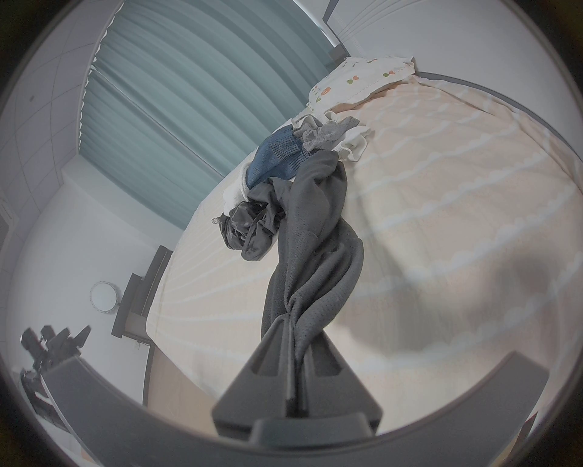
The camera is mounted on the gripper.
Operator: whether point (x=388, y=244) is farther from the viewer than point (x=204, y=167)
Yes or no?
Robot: No
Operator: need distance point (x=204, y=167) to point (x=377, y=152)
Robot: 1975 millimeters
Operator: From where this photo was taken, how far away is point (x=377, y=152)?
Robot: 263 millimeters
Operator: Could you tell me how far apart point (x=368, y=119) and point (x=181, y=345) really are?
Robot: 869 millimeters
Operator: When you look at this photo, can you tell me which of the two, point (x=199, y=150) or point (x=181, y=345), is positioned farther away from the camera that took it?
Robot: Point (x=199, y=150)
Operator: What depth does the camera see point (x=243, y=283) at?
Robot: 326 millimeters
